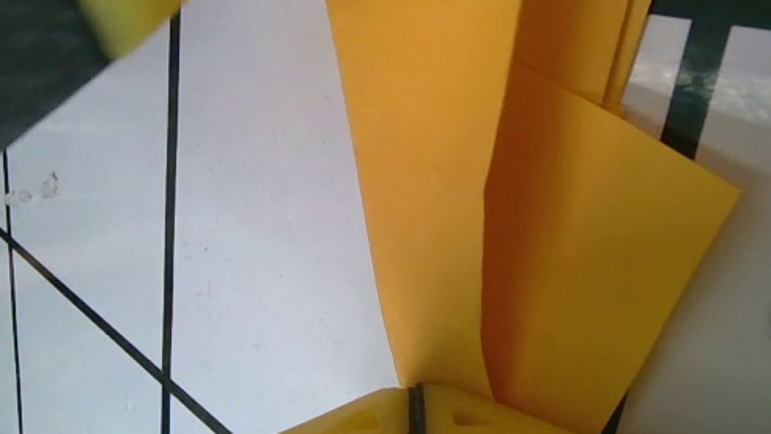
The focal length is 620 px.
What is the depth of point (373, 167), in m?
0.09
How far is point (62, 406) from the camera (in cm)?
20.0
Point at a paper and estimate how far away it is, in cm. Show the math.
Location: (603, 222)
Edges: (487, 218), (664, 320)
Apparent size = sqrt((664 - 487)^2 + (320 - 218)^2) = 204 px
Real size ≈ 2.4 cm
Depth = focal length * real size / apparent size = 620 * 2.4 / 204 = 7.3 cm
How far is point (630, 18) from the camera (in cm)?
6.7
